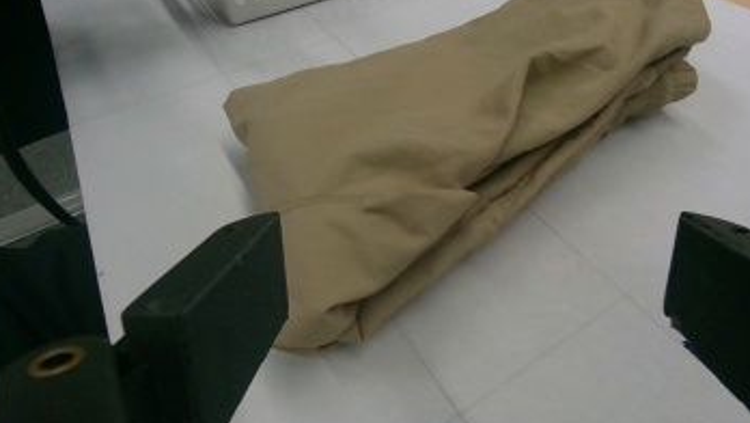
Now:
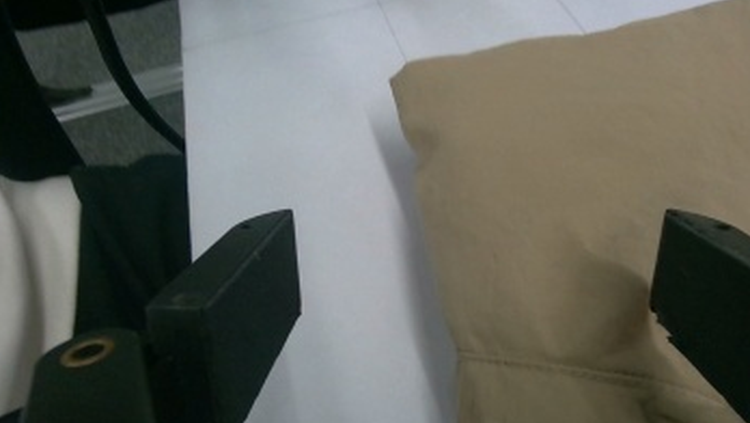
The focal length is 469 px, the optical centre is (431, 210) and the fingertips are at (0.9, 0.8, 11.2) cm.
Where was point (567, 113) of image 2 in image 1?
[330, 99]
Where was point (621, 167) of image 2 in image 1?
[361, 121]
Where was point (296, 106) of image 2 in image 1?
[165, 144]
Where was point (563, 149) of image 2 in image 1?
[325, 117]
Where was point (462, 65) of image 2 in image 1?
[266, 86]
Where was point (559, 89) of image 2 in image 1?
[326, 89]
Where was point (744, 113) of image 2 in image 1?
[443, 85]
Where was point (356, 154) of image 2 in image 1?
[211, 164]
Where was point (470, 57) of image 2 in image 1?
[272, 81]
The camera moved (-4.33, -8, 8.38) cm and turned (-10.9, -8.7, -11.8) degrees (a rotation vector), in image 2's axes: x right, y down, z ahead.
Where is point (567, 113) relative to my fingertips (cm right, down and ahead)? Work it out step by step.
In image 1: (330, 99)
Lens distortion: small
Corrected for the turn = (330, 99) rotated by (10.9, 8.7, 11.8) degrees = (433, -10)
Parallax in x = 433 - 567 = -134 px
Pixels from centre = 433 - 431 = 2 px
Depth = (focal length × move right - pixels from centre × move ahead) / parallax = (469 × (-4.33) - 2 × 8.38) / (-134) = (-2030.77 - 16.76) / (-134) = -2047.53 / (-134) = 15.3 cm
Right of the camera = (x - centre x) × depth / focal length = (567 - 431) × 15.3 / 469 = 4.4 cm
Down from the camera = (y - centre y) × depth / focal length = (113 - 210) × 15.3 / 469 = -3.2 cm
From the fingertips = (right, down, depth) - fingertips = (4.4, -3.2, 15.3) - (0.9, 0.8, 11.2) = (3.5, -4.0, 4.1) cm
Between the fingers? no
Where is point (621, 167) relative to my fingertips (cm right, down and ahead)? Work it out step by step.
In image 1: (361, 121)
Lens distortion: small
Corrected for the turn = (361, 121) rotated by (10.9, 8.7, 11.8) degrees = (461, 20)
Parallax in x = 461 - 621 = -160 px
Pixels from centre = 461 - 431 = 30 px
Depth = (focal length × move right - pixels from centre × move ahead) / parallax = (469 × (-4.33) - 30 × 8.38) / (-160) = (-2030.77 - 251.4) / (-160) = -2282.17 / (-160) = 14.3 cm
Right of the camera = (x - centre x) × depth / focal length = (621 - 431) × 14.3 / 469 = 5.8 cm
Down from the camera = (y - centre y) × depth / focal length = (167 - 210) × 14.3 / 469 = -1.3 cm
From the fingertips = (right, down, depth) - fingertips = (5.8, -1.3, 14.3) - (0.9, 0.8, 11.2) = (4.9, -2.1, 3.1) cm
Between the fingers? no
